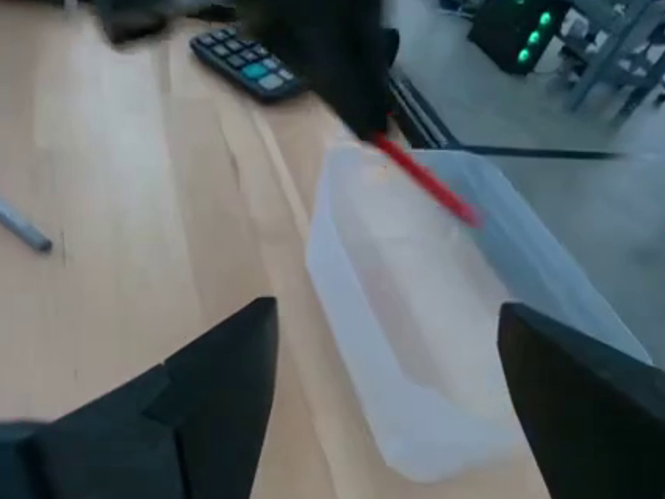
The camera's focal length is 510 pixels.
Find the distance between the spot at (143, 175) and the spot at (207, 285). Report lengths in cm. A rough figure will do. 11 centimetres.
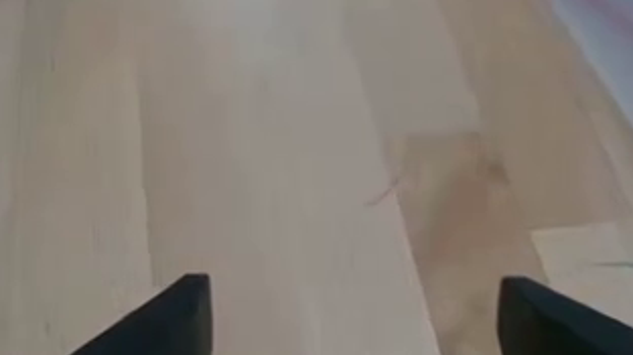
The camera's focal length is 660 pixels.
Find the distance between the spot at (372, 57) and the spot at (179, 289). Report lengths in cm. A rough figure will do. 21 centimetres.
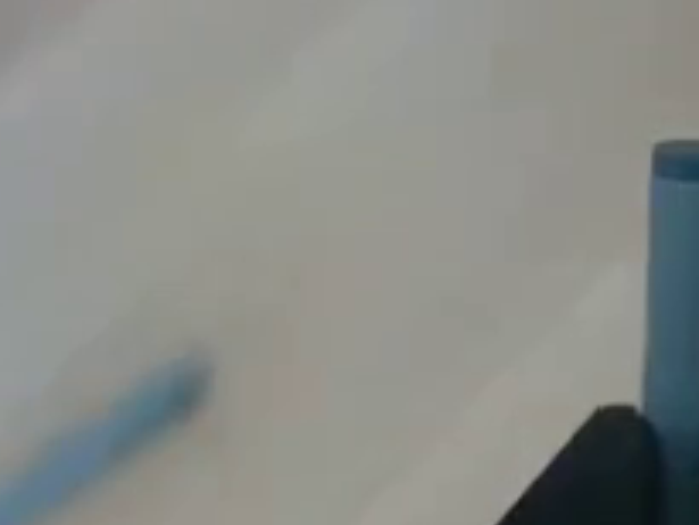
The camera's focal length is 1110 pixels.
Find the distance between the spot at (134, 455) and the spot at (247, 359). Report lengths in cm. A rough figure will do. 3 centimetres.
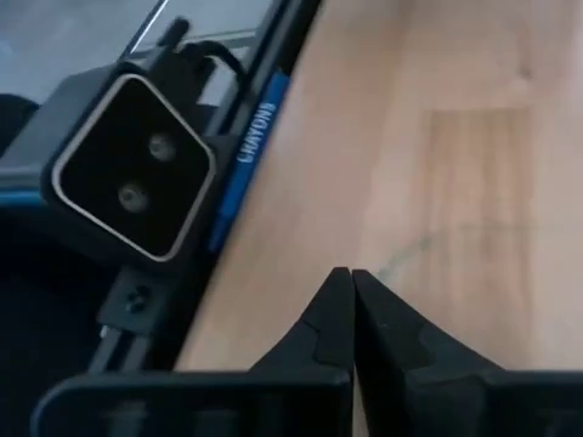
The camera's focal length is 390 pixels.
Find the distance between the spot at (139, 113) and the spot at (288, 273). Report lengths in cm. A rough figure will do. 6 centimetres.
